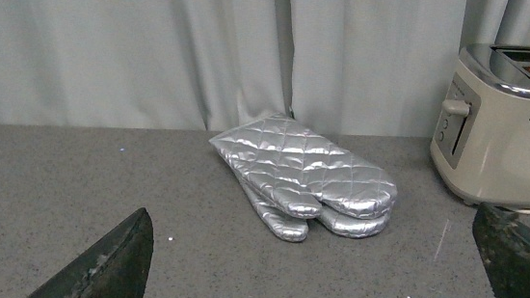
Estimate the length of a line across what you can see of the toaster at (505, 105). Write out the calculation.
True size: about 22.8 cm
Edge pixels: (505, 46), (505, 206)
Size in the image = 206 - 46 = 160 px
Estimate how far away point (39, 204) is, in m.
0.517
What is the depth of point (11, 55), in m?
0.622
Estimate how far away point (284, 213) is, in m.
0.484
